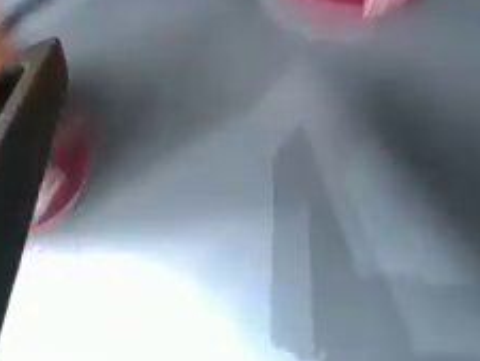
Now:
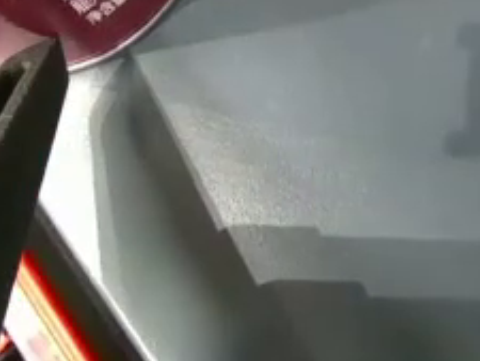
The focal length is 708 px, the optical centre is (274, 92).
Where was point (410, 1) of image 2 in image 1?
[196, 193]
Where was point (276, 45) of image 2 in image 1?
[116, 217]
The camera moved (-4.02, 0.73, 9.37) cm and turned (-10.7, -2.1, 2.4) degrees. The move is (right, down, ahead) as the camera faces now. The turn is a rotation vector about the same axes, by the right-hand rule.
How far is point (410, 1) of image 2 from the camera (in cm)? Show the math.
Same point in image 1: (196, 193)
Lens distortion: small
Corrected for the turn = (196, 193) rotated by (10.7, 2.1, -2.4) degrees = (224, 63)
Parallax in x = 224 - 410 = -186 px
Pixels from centre = 224 - 274 = -50 px
Depth = (focal length × move right - pixels from centre × move ahead) / parallax = (708 × (-4.02) - (-50) × 9.37) / (-186) = (-2846.16 - (-468.5)) / (-186) = -2377.66 / (-186) = 12.8 cm
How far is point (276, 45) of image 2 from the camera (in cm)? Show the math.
Same point in image 1: (116, 217)
Lens distortion: small
Corrected for the turn = (116, 217) rotated by (10.7, 2.1, -2.4) degrees = (148, 89)
Parallax in x = 148 - 276 = -128 px
Pixels from centre = 148 - 274 = -126 px
Depth = (focal length × move right - pixels from centre × move ahead) / parallax = (708 × (-4.02) - (-126) × 9.37) / (-128) = (-2846.16 - (-1180.62)) / (-128) = -1665.54 / (-128) = 13.0 cm
